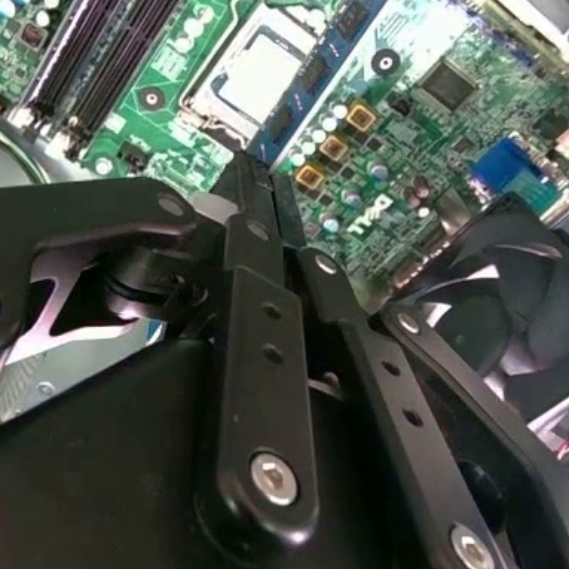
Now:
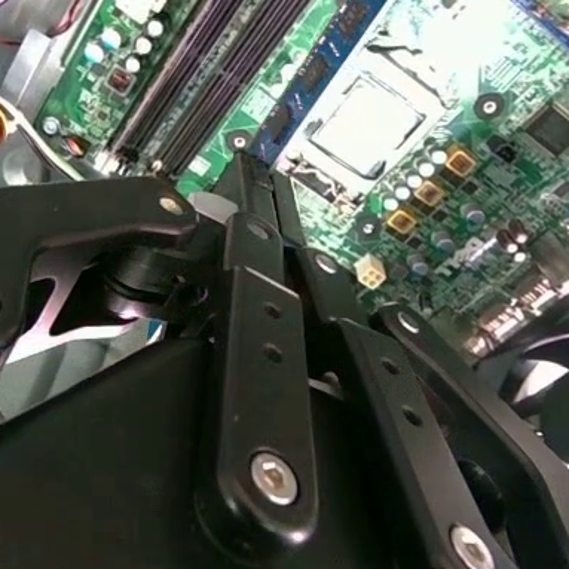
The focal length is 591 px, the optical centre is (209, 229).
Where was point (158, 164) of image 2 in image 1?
[74, 119]
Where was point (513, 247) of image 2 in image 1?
[416, 202]
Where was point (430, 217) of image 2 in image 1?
[338, 175]
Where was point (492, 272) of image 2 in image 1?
[402, 230]
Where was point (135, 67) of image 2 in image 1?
[45, 21]
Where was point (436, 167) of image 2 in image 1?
[338, 121]
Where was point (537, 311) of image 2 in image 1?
hidden
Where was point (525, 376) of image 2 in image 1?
hidden
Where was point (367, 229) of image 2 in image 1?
hidden
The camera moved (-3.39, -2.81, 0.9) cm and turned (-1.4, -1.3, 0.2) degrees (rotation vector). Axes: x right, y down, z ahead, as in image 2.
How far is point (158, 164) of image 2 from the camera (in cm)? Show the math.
Match in image 1: (74, 119)
Lens distortion: small
Corrected for the turn = (74, 119) rotated by (1.4, 1.3, -0.2) degrees = (87, 105)
Shift in x = 87 - 158 = -71 px
Pixels from centre = 87 - 209 = -122 px
Depth = (focal length * move right - pixels from centre * move ahead) / shift = (591 * (-3.39) - (-122) * 0.9) / (-71) = (-2003.49 - (-109.8)) / (-71) = -1893.69 / (-71) = 26.7 cm
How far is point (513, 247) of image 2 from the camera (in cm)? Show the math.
Match in image 1: (416, 202)
Lens distortion: small
Corrected for the turn = (416, 202) rotated by (1.4, 1.3, -0.2) degrees = (431, 186)
Shift in x = 431 - 513 = -82 px
Pixels from centre = 431 - 209 = 222 px
Depth = (focal length * move right - pixels from centre * move ahead) / shift = (591 * (-3.39) - 222 * 0.9) / (-82) = (-2003.49 - 199.8) / (-82) = -2203.29 / (-82) = 26.9 cm
